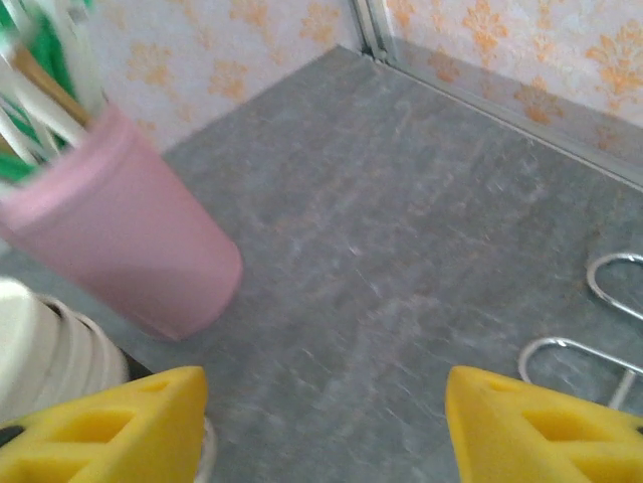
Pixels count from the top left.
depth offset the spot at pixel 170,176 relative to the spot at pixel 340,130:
-0.139 meters.
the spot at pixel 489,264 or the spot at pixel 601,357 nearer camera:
The spot at pixel 601,357.
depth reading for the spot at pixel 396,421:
0.215 meters.
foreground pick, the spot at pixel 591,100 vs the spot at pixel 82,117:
The spot at pixel 82,117.
